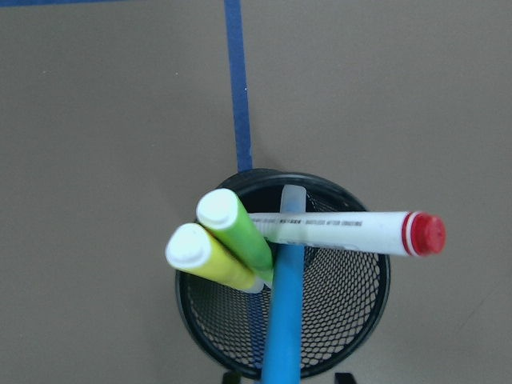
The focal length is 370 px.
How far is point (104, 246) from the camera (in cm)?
24.0
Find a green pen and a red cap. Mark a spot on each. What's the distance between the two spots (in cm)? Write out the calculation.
Green pen: pixel (221, 212), depth ≈ 12.7 cm
Red cap: pixel (427, 227), depth ≈ 11.9 cm
Gap in the image plane ≈ 6.8 cm
Depth gap = 12.7 − 11.9 = 0.8 cm
Straight-line distance = √(gap in the image plane² + depth gap²) = √(6.8² + 0.8²) = 6.8 cm
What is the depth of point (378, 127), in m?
0.247
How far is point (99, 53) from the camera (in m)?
0.226
